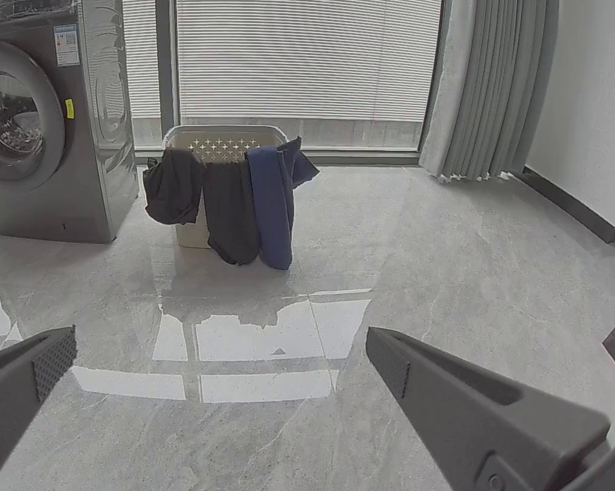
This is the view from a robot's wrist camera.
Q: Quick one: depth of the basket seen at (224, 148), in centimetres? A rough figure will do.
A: 103
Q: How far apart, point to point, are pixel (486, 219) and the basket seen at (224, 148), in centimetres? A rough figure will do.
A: 119
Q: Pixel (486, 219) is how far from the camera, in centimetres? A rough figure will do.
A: 141
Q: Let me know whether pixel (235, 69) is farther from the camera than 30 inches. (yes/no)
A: Yes
